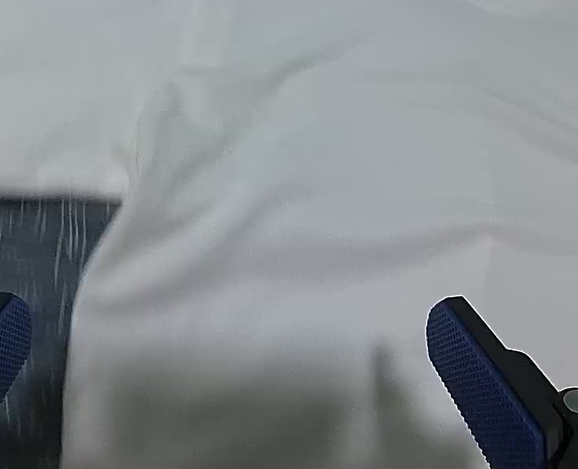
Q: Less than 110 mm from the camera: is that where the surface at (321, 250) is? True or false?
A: false
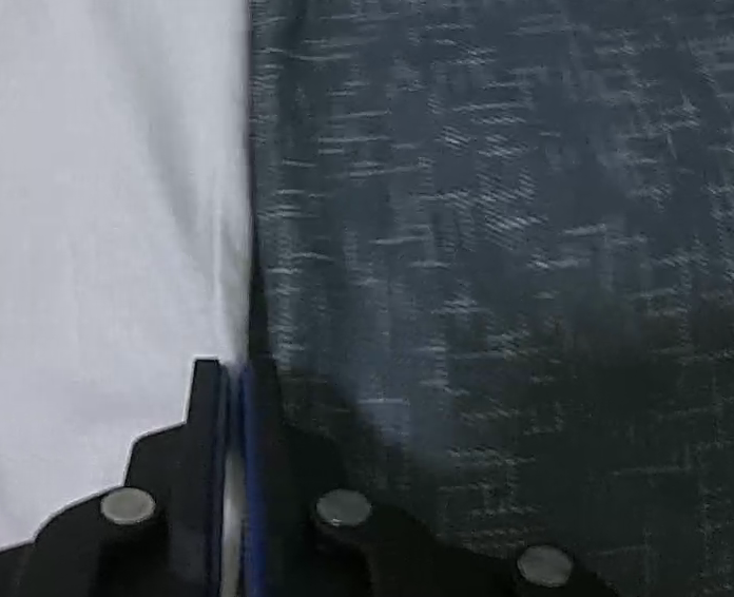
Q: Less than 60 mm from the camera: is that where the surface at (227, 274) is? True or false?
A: false
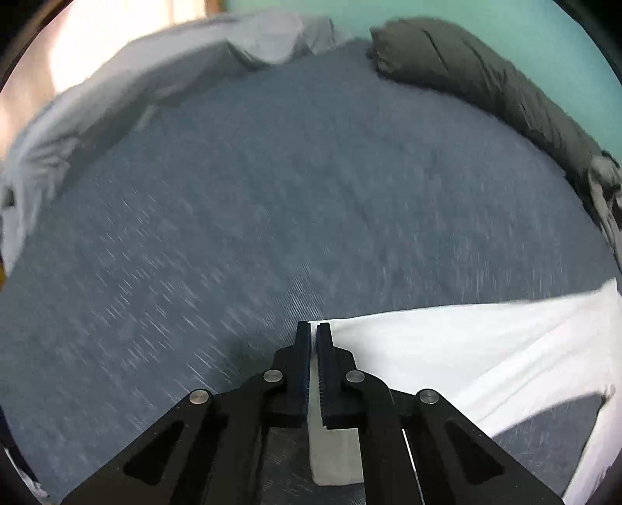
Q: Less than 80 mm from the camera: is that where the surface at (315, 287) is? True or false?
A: false
